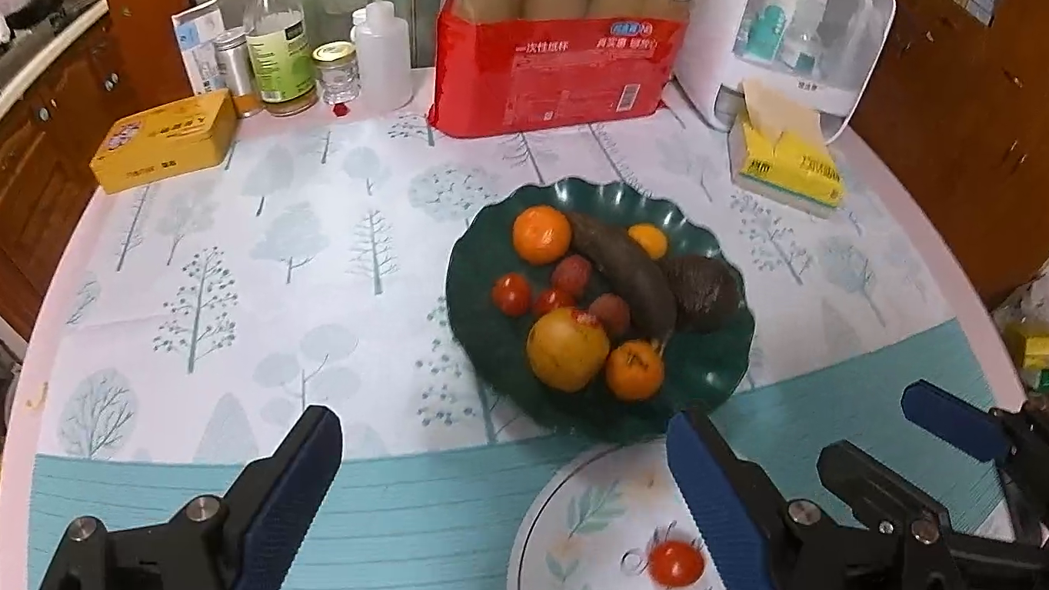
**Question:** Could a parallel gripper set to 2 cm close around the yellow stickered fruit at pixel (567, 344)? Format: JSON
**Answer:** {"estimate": false}

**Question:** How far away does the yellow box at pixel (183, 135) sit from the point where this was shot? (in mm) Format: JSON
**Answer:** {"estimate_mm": 418}

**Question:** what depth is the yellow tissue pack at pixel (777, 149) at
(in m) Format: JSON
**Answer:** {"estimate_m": 0.436}

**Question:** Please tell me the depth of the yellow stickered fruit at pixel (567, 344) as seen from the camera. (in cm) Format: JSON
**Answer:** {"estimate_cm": 28.6}

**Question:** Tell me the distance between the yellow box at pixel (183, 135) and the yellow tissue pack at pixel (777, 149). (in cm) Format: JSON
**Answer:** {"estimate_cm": 65.1}

